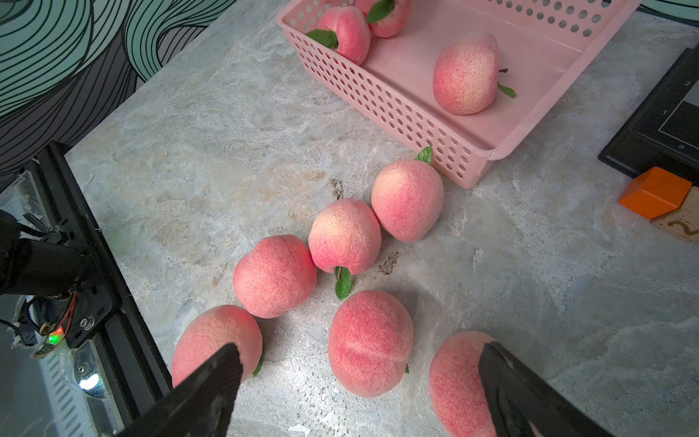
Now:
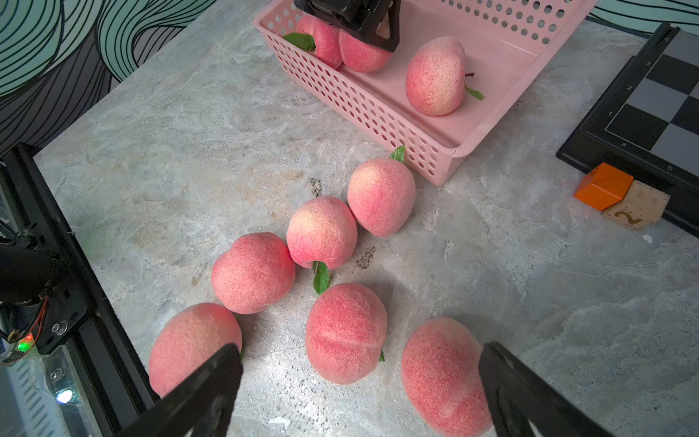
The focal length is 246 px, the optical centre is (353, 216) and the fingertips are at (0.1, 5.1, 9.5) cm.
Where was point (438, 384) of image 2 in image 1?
[473, 406]
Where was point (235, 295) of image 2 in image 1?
[257, 299]
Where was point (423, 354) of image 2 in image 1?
[455, 372]
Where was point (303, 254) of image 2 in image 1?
[326, 258]
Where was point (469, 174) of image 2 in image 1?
[500, 177]
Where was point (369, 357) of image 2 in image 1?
[396, 371]
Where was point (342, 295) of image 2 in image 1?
[368, 304]
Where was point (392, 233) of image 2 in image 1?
[418, 238]
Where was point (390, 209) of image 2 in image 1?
[417, 214]
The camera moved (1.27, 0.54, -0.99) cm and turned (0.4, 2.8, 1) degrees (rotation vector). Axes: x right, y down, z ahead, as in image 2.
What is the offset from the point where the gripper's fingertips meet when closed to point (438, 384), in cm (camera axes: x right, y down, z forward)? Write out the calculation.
Match in image 1: (473, 406)
Lens distortion: small
Without the rotation = (473, 406) rotated by (-0.4, -2.8, -1) degrees = (462, 402)
Shift in x = 462 - 438 = 24 px
Pixels from centre = 462 - 353 = 109 px
Depth = (focal length * move right - pixels from centre * move ahead) / shift = (246 * 1.27 - 109 * (-0.99)) / 24 = (312.42 - (-107.91)) / 24 = 420.33 / 24 = 17.5 cm
Right of the camera: about 6.0 cm
Down from the camera: about 11.1 cm
Offset = (right, down, depth) - fingertips = (6.0, 11.1, 17.5) - (0.1, 5.1, 9.5) = (5.9, 6.0, 8.0) cm
If I closed now, would that point be between the fingertips? no
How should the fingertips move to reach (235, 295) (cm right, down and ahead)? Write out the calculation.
Match in image 1: (257, 299)
Lens distortion: small
Without the rotation = (257, 299) rotated by (-0.4, -2.8, -1) degrees = (244, 304)
Shift in x = 244 - 235 = 9 px, too small to triangulate
Estimated depth: about 23.2 cm
Right of the camera: about -11.2 cm
Down from the camera: about 7.0 cm
Offset = (right, down, depth) - fingertips = (-11.2, 7.0, 23.2) - (0.1, 5.1, 9.5) = (-11.3, 1.9, 13.7) cm
If I closed now, would that point be between the fingertips? no
